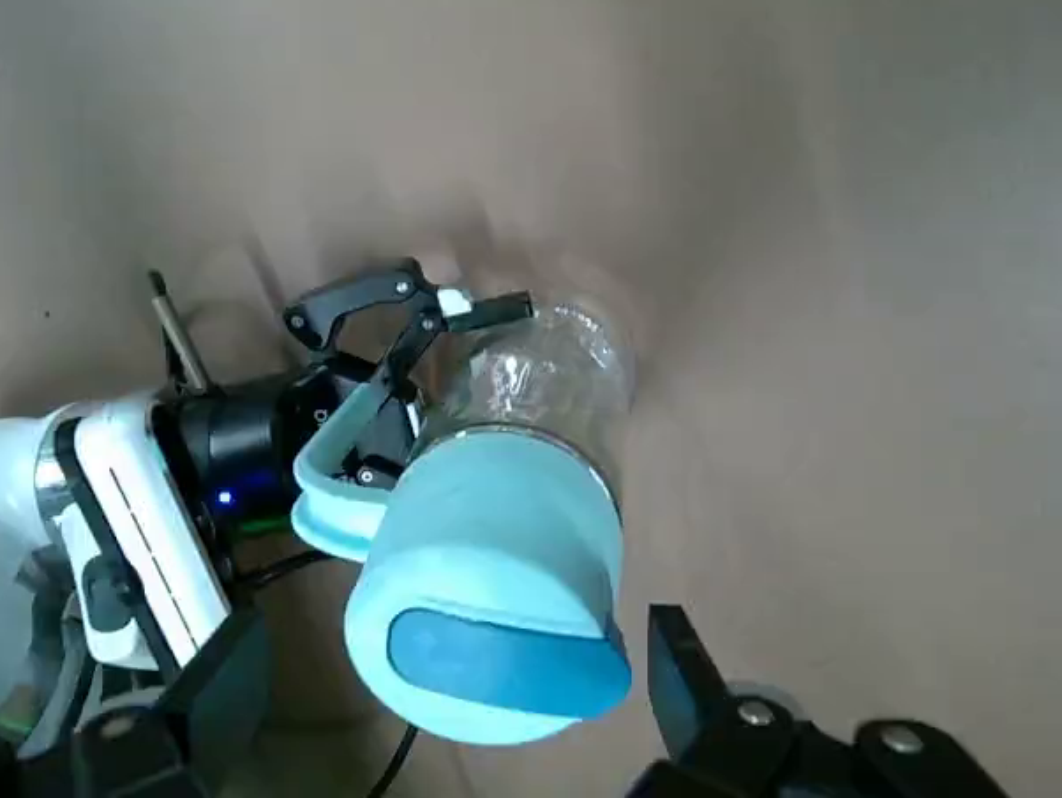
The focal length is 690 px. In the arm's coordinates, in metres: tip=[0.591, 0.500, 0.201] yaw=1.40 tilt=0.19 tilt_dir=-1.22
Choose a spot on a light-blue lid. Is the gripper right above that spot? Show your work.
Light-blue lid: at (489, 558)
Going straight down, the gripper lands at: (462, 616)
Gap right in the picture ≈ 0.009 m
Gap up in the picture ≈ 0.021 m
Picture right, in the arm's axes = (cos(yaw), sin(yaw)) = (cos(1.40), sin(1.40)) = (0.170, 0.985)
Picture up, in the arm's axes = (-sin(yaw), cos(yaw)) = (-0.985, 0.170)
Move = gap right × picture right + gap up × picture up = 0.009 × (0.170, 0.985) + 0.021 × (-0.985, 0.170) = (-0.019, 0.012) m
Goal = tip + move = (0.591, 0.500) + (-0.019, 0.012) = (0.572, 0.512) m
Length of the move = √((-0.019)² + 0.012²) = 0.022 m
Lined up (within 0.02 m)? 0.022 ≥ 0.02, so no
